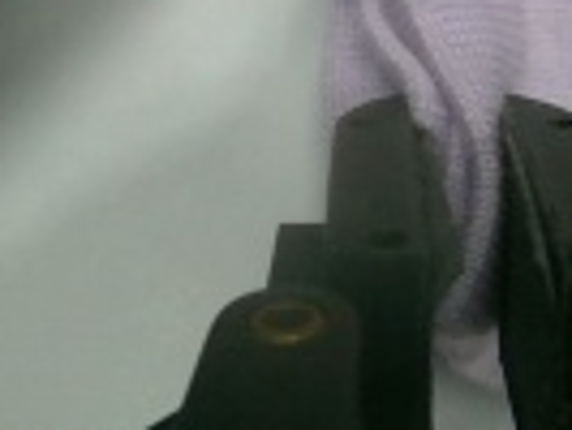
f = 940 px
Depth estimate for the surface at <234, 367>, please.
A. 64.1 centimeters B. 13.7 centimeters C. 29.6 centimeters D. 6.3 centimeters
D. 6.3 centimeters

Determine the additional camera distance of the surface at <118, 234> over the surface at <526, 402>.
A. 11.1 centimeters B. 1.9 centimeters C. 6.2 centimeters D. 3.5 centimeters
D. 3.5 centimeters

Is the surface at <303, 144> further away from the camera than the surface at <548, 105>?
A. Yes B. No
A. Yes

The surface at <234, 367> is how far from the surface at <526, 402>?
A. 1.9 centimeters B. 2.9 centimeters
B. 2.9 centimeters

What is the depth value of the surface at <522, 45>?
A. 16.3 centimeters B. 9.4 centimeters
B. 9.4 centimeters

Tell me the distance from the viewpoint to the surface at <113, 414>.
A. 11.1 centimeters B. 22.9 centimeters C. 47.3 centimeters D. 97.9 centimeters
A. 11.1 centimeters

